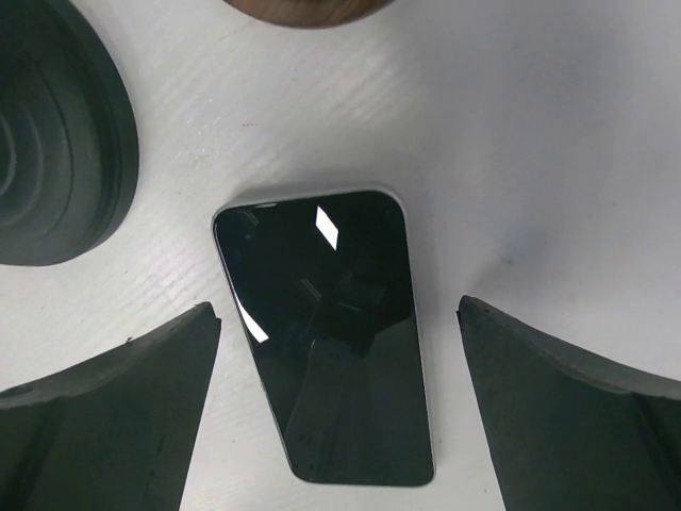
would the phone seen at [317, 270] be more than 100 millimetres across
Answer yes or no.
no
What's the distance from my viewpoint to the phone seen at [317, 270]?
Measured from the camera, the phone seen at [317, 270] is 0.151 metres away.
